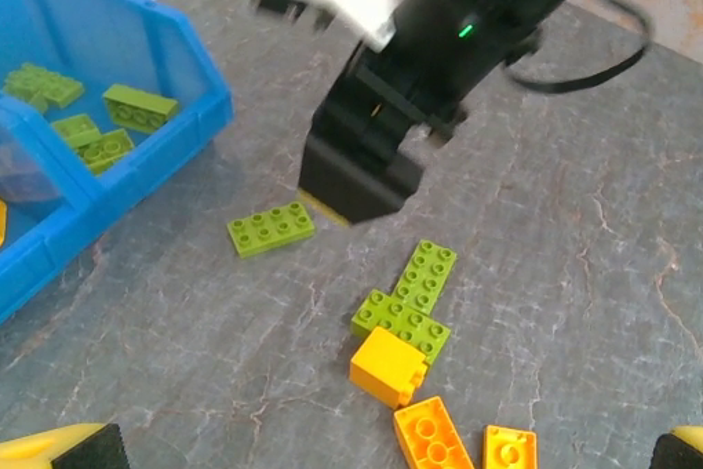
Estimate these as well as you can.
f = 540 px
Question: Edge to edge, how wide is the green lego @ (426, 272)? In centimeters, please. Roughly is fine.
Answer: 3cm.

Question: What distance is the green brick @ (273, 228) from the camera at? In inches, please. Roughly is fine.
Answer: 17in.

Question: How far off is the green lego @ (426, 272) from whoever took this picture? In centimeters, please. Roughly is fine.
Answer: 42cm.

